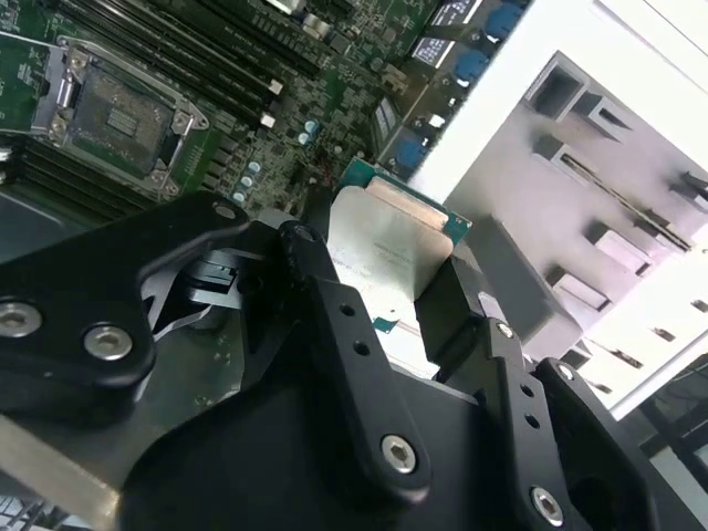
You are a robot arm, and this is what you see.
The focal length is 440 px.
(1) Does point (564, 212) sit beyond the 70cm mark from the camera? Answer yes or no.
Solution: No.
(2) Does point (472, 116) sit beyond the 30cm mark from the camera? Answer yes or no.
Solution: No.
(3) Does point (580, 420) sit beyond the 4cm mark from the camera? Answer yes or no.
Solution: Yes.
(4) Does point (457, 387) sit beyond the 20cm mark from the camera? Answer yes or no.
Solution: No.
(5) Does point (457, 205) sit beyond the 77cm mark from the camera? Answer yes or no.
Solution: No.
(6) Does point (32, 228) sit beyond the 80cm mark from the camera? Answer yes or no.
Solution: No.
